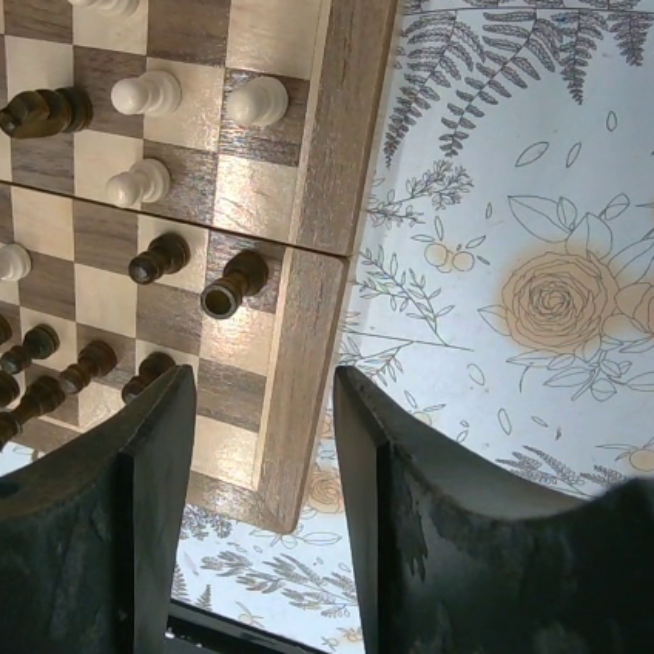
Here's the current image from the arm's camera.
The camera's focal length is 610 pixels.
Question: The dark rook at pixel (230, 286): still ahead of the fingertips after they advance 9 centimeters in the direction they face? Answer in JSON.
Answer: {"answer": false}

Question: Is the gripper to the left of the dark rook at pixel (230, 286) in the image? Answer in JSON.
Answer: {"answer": false}

